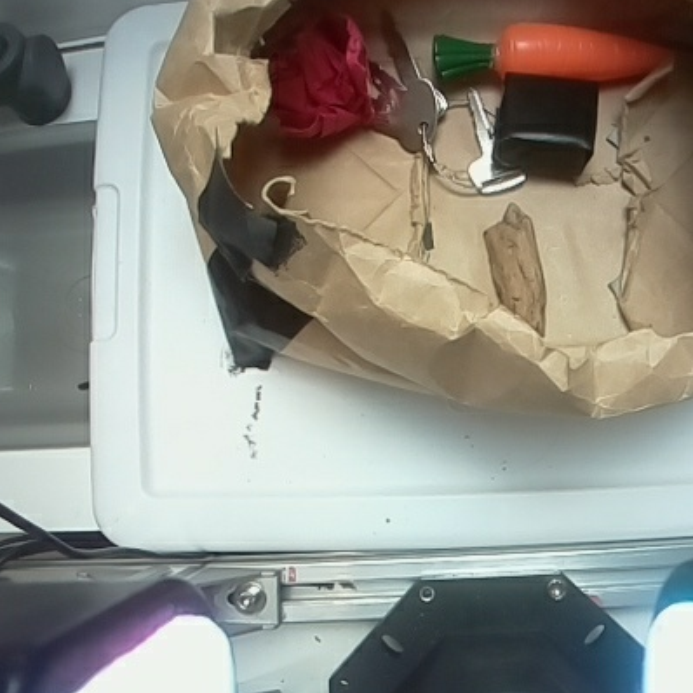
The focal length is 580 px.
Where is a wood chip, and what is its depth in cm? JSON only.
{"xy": [516, 272], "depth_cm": 28.5}
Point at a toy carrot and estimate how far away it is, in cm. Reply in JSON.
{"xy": [558, 54], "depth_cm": 27.8}
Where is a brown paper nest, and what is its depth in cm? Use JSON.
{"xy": [465, 361], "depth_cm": 17.8}
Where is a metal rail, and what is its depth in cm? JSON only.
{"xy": [394, 570], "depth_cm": 28.5}
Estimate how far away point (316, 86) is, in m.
0.255
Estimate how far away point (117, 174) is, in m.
0.301
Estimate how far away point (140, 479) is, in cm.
29.1
